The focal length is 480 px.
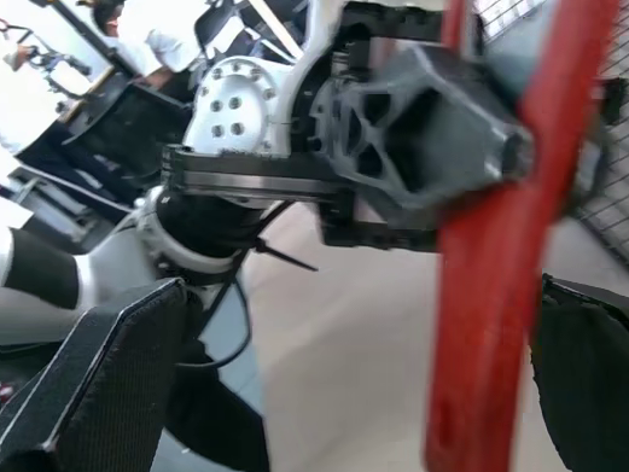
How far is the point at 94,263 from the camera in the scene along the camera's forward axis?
0.297 meters

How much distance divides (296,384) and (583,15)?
0.281 meters

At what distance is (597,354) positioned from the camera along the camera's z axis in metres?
0.072

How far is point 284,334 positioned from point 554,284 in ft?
0.914

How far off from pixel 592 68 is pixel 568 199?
1.7 centimetres

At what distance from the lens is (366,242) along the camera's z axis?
128mm

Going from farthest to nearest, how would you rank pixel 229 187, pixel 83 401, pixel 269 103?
pixel 269 103 > pixel 229 187 > pixel 83 401

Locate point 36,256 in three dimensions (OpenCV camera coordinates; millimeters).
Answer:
(-159, 12, 269)

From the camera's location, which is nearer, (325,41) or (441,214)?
(441,214)

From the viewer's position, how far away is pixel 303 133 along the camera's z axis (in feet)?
0.498

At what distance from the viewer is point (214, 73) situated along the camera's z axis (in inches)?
8.97

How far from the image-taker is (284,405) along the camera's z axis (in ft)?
0.999

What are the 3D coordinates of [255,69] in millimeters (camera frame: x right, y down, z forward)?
(-27, -76, 217)

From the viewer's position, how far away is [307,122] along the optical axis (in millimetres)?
153

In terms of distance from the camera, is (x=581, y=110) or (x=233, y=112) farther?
(x=233, y=112)

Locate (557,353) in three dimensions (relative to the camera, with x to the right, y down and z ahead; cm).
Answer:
(4.1, 2.0, 8.0)

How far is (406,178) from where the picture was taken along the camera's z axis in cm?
7.5

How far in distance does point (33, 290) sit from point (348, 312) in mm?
191

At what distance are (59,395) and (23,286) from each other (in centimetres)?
23.3

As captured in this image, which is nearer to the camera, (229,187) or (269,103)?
(229,187)

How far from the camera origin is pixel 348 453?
25.4cm

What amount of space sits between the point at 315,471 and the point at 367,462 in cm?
3.4

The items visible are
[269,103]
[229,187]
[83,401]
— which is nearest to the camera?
[83,401]
